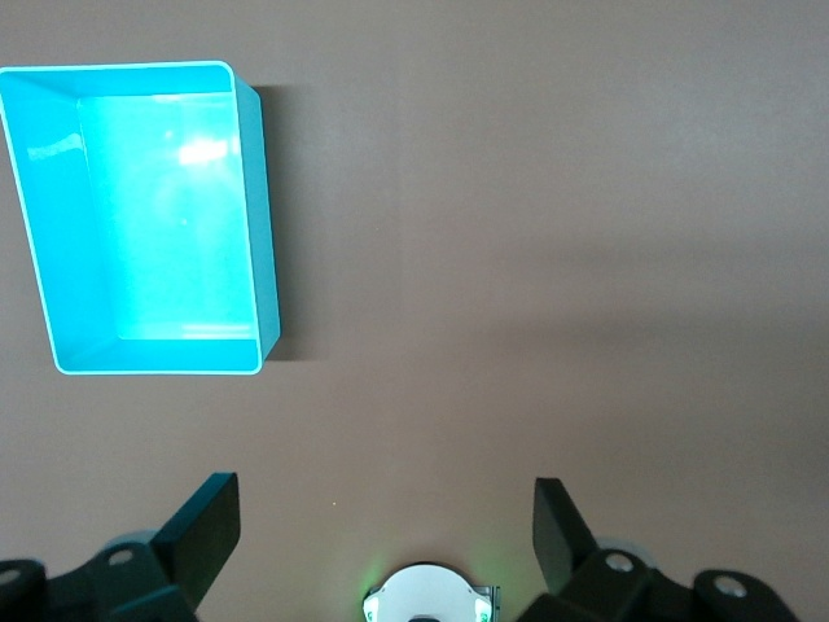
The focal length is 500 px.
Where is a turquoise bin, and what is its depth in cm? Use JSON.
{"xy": [139, 158], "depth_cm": 60.1}
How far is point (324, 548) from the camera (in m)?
0.729
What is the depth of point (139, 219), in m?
0.620
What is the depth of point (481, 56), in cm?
55.8
